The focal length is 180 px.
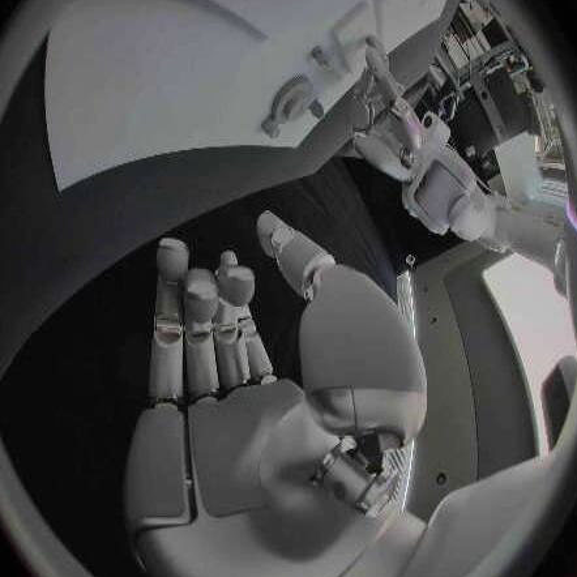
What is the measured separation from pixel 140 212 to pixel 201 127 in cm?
10.9

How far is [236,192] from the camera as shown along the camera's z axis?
342 mm

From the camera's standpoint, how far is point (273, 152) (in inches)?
11.90

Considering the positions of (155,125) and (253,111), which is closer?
(155,125)

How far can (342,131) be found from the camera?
46.8cm

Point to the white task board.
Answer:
[150, 73]

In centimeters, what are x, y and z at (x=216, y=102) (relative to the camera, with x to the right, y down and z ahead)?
(-6.3, -13.4, 11.5)

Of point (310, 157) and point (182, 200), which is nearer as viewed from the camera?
point (182, 200)

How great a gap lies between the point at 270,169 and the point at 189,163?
240 millimetres

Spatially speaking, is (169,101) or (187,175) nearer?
(169,101)

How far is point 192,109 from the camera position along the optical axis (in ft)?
0.338

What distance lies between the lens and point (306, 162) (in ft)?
1.711

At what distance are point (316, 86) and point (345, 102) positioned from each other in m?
0.165

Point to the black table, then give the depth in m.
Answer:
(139,229), 0.175 m

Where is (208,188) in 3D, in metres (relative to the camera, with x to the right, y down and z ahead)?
(-0.126, -0.127, 0.244)

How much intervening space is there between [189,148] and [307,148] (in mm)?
360

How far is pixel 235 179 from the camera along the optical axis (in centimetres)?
28.9

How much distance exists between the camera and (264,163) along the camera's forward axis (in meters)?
0.320

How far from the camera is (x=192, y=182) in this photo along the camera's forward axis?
19.8 cm
